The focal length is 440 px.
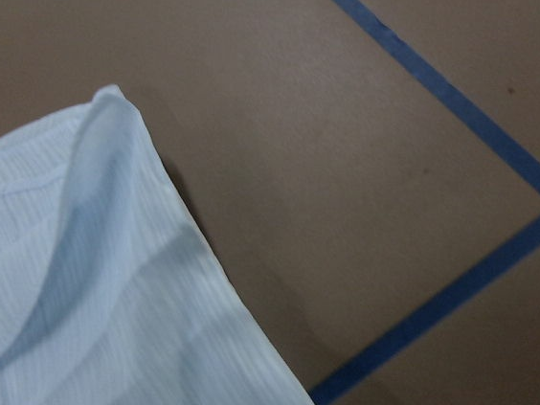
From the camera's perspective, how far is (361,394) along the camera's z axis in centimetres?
19.5

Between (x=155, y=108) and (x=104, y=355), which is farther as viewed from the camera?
(x=155, y=108)

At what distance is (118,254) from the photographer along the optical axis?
0.819 ft

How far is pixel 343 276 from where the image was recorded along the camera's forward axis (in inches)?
8.30

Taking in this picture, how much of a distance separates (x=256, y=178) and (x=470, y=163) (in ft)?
0.353

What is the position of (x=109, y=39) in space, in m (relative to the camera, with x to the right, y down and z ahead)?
(-0.109, -0.110, 0.302)

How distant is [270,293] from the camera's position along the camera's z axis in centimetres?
22.0

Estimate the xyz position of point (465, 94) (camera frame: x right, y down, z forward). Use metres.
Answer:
(0.096, -0.053, 0.214)

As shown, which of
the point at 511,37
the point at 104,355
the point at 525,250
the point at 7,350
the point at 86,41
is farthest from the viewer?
the point at 86,41

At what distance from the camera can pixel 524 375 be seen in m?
0.177

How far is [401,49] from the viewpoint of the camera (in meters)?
0.231

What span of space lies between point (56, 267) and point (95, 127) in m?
0.086

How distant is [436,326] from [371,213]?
0.058m

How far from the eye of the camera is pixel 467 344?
187 millimetres

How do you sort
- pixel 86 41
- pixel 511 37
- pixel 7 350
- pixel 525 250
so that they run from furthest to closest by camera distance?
pixel 86 41
pixel 7 350
pixel 511 37
pixel 525 250

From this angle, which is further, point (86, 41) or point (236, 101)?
point (86, 41)

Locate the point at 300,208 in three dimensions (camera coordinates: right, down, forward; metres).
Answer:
(0.016, 0.003, 0.227)

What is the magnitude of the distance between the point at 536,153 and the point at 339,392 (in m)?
0.140

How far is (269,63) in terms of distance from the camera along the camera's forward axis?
0.838ft

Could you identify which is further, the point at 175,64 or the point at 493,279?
the point at 175,64

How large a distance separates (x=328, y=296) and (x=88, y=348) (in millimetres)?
134

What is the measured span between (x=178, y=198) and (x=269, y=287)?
0.069 metres

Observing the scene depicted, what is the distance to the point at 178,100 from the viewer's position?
270 mm
